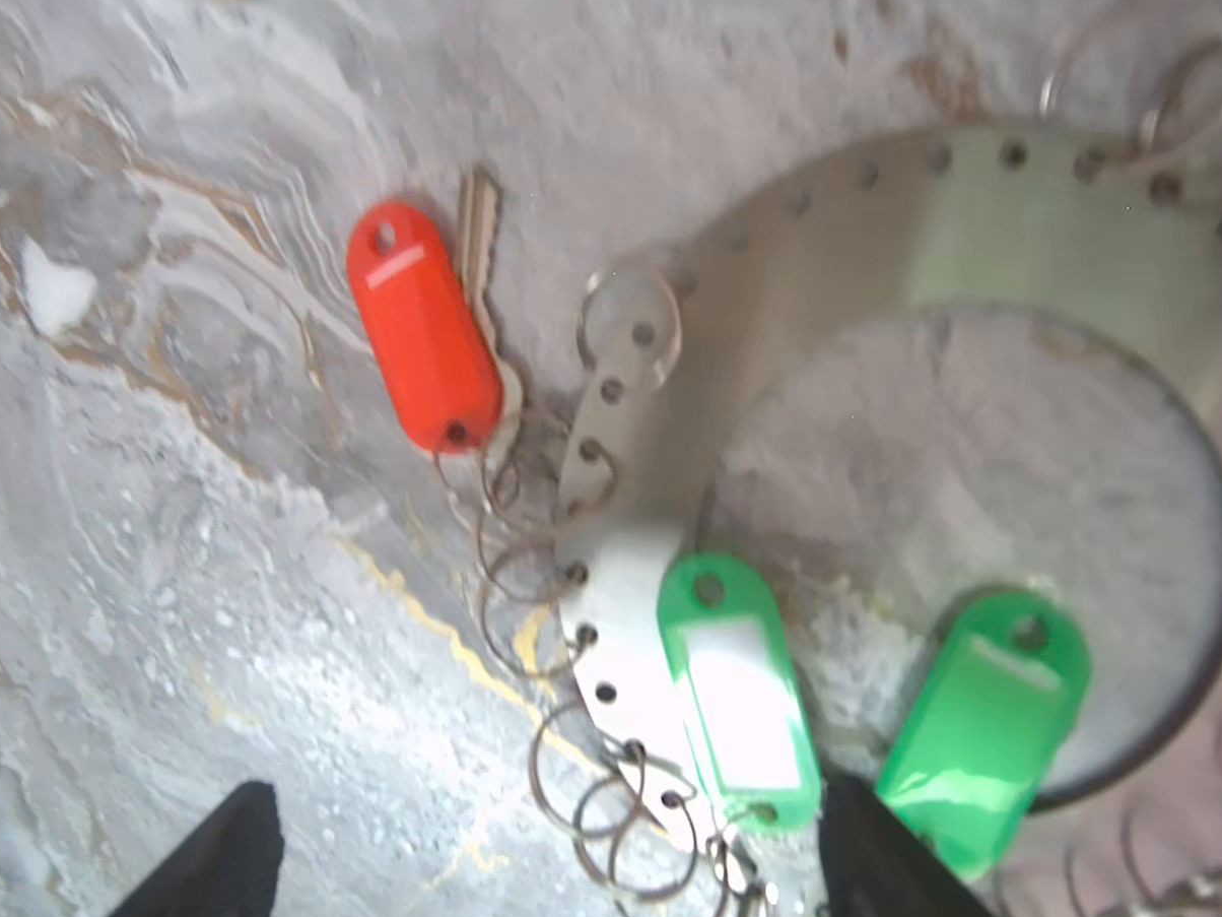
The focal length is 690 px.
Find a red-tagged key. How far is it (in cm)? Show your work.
Pixel: (421, 326)
Endpoints: (375, 207), (471, 452)
Size in pixels = √((471 − 375)² + (452 − 207)²) = 263 px
Actual size ≈ 5.0 cm
Distance = focal length × actual size / size in pixels = 690 × 5.0 / 263 = 13.1 cm
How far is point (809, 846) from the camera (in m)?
0.09
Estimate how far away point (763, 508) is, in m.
0.13
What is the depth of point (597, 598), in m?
0.14
